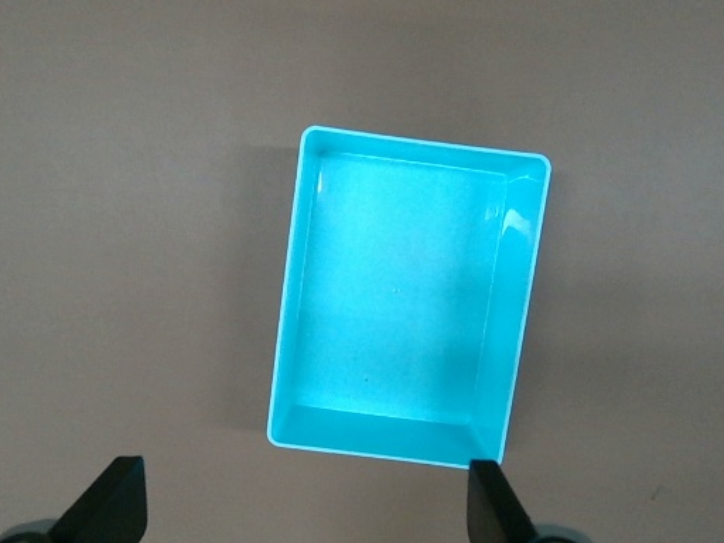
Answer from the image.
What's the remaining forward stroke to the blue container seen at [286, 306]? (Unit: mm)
386
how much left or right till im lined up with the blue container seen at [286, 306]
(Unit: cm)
left: 4.5
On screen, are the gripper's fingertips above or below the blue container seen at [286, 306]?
below
